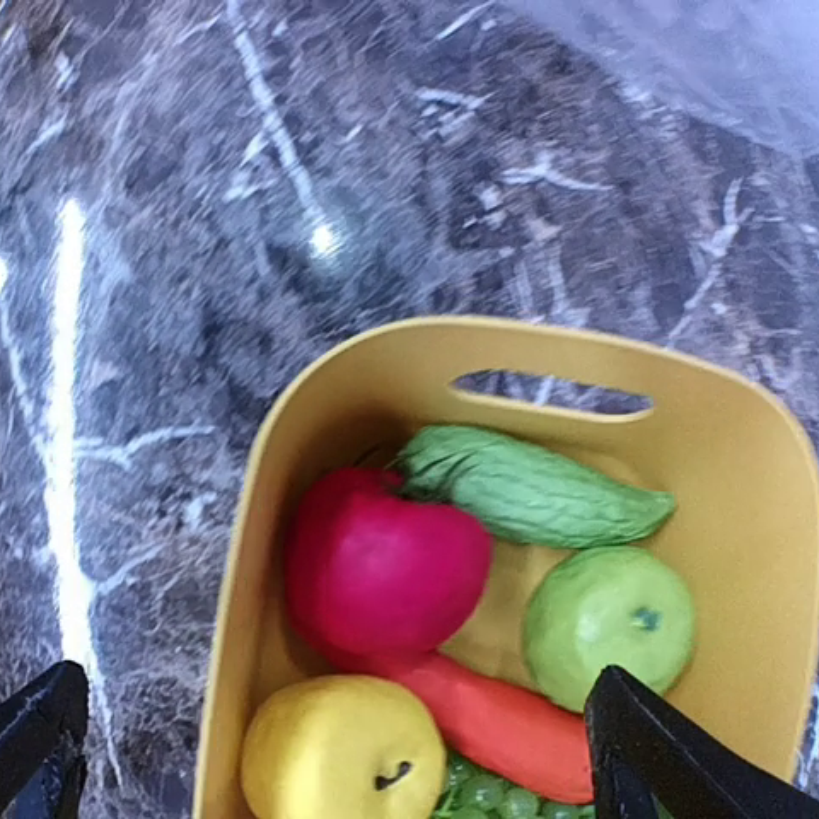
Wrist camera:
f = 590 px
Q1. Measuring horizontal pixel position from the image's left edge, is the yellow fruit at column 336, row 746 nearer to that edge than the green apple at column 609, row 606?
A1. Yes

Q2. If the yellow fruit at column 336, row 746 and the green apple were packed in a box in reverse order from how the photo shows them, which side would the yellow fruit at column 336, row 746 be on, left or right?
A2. Right

